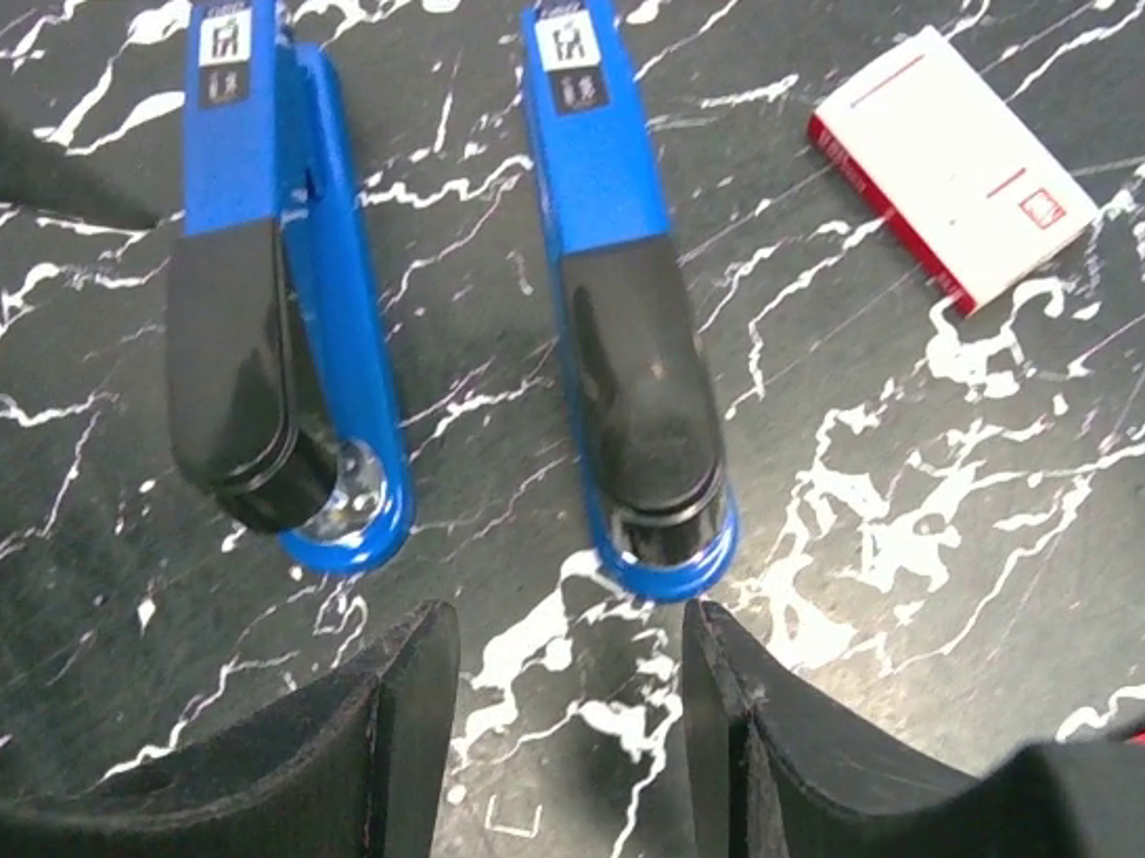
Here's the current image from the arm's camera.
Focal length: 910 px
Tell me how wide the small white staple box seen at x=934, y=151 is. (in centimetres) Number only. 4.2
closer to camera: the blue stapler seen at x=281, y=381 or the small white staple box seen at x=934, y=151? blue stapler
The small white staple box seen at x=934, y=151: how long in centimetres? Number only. 6.9
